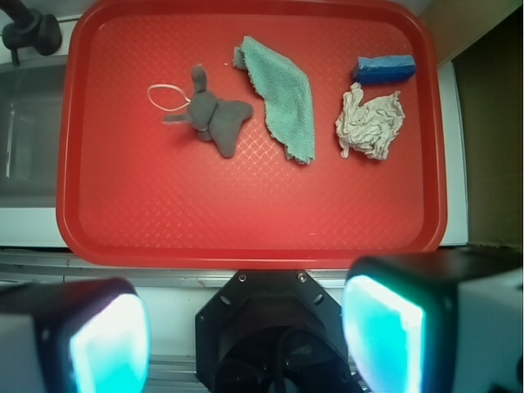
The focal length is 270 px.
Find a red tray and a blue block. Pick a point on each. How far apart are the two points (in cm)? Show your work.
Red tray: pixel (146, 221), depth ≈ 29.4 cm
Blue block: pixel (385, 68), depth ≈ 27.7 cm
Offset in the image plane ≈ 30.4 cm
Depth offset = 29.4 - 27.7 = 1.7 cm
Distance = √(offset in the image plane² + depth offset²) = √(30.4² + 1.7²) = 30.4 cm
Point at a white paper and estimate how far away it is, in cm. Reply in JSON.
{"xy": [371, 122], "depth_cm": 28.4}
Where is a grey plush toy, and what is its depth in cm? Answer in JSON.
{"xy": [211, 115], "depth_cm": 26.7}
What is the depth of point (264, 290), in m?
0.270
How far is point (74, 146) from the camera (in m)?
0.291
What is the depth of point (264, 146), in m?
0.297
